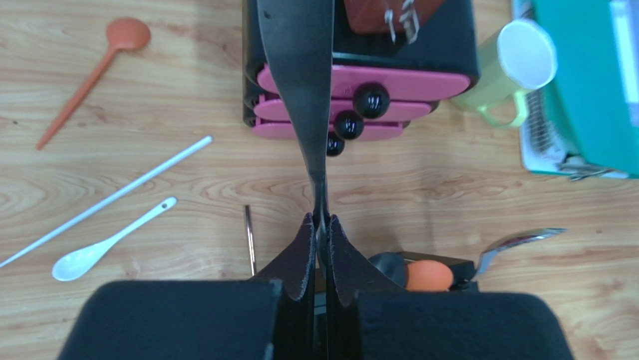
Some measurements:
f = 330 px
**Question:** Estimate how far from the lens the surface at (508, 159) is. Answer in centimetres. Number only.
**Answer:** 48.2

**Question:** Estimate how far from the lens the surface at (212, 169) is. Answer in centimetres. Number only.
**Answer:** 37.2

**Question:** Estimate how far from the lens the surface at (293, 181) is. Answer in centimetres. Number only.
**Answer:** 39.5

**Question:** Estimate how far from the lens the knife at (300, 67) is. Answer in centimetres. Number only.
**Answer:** 11.7

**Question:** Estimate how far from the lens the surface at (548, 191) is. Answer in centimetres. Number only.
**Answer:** 49.4

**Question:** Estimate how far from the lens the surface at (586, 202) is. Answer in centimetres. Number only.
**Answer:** 51.1

